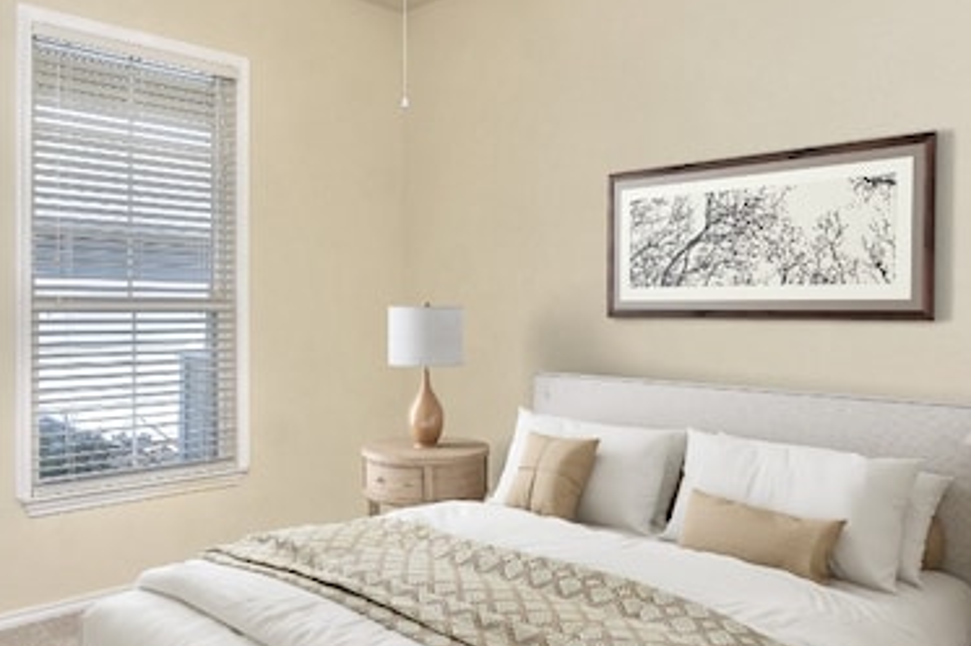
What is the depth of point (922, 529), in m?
2.629
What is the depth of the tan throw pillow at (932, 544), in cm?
274.6
